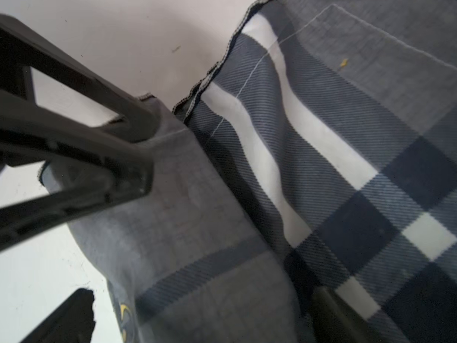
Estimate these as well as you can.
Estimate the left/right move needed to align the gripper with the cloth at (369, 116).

About 0.081 m right, I think.

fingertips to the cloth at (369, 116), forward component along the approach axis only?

0.053 m in the pointing direction.

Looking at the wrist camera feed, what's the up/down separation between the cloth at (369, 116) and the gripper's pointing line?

Roughly 0.051 m up.

